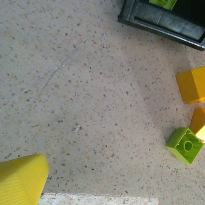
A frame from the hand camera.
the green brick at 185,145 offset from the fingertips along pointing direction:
9 centimeters
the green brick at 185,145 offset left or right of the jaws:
7 centimeters right
